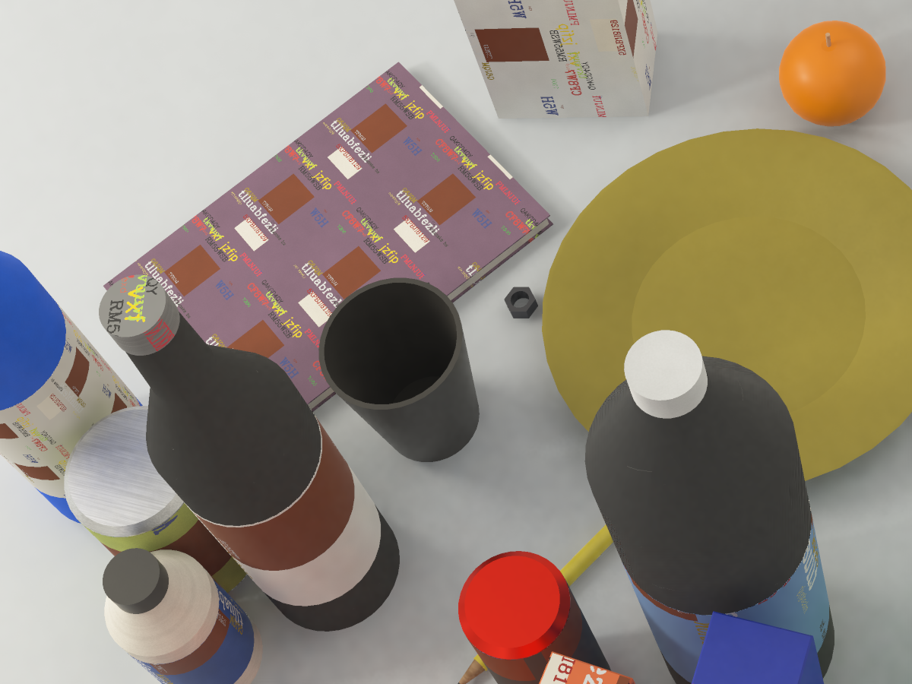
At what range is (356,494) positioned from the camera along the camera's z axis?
1020 millimetres

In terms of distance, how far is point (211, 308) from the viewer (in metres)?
1.186

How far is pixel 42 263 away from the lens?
4.081 feet

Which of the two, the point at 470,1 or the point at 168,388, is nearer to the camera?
the point at 168,388

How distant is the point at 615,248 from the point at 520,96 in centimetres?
11.8

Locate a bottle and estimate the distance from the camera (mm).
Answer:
(706, 499), 793 mm

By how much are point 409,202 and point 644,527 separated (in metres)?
0.424

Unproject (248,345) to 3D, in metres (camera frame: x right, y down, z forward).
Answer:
(-0.122, 0.002, 1.168)

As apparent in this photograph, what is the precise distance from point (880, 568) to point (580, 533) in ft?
0.523

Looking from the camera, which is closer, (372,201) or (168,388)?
(168,388)

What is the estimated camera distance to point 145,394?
46.51 inches

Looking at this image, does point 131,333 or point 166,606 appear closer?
point 131,333

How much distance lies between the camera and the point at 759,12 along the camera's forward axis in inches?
47.52

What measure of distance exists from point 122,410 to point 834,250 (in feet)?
1.318

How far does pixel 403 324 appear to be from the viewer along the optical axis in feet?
3.598

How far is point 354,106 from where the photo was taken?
1.231 metres

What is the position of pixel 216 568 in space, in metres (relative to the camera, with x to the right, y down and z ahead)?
(-0.129, 0.122, 1.077)

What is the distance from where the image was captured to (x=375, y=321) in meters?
1.089
